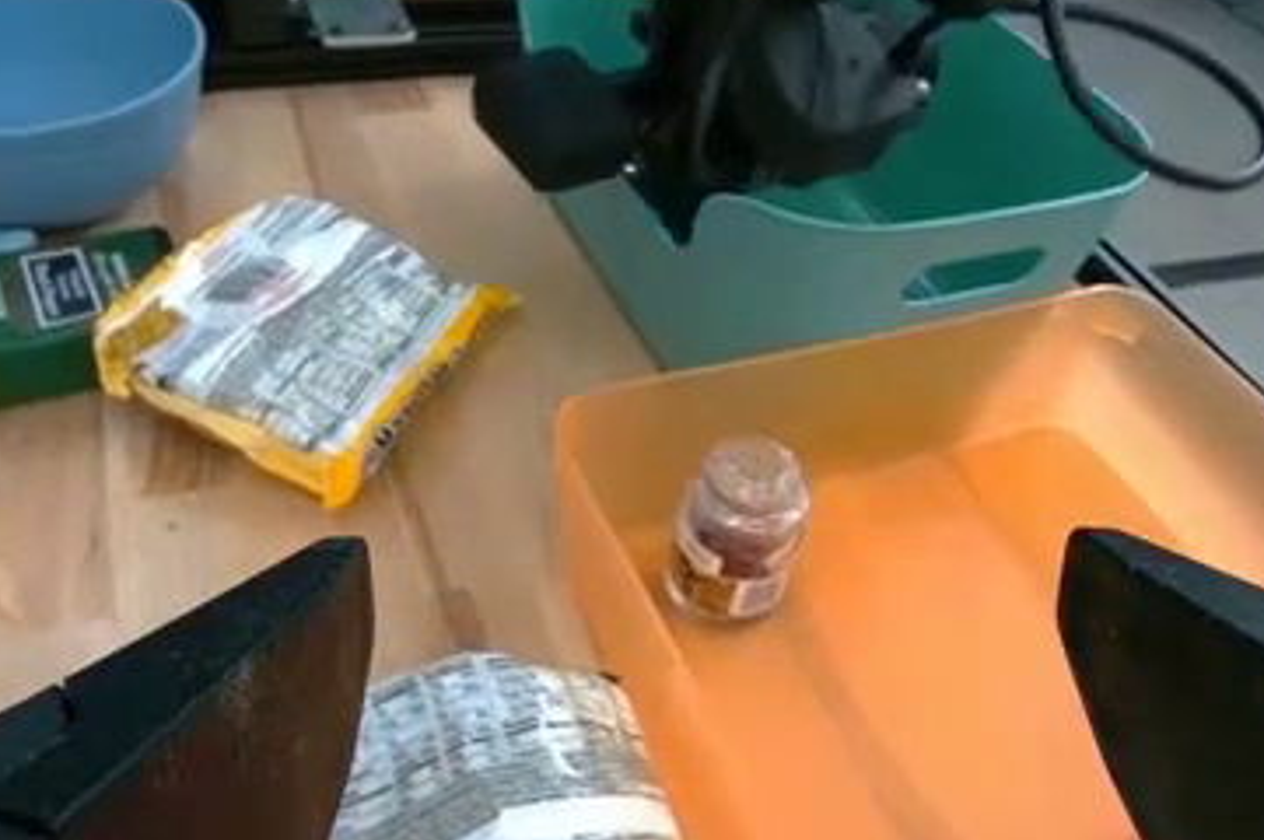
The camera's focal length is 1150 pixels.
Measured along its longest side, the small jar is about 2.4 inches.
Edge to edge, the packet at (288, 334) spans 4.3 inches.
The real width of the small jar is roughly 1.5 inches.
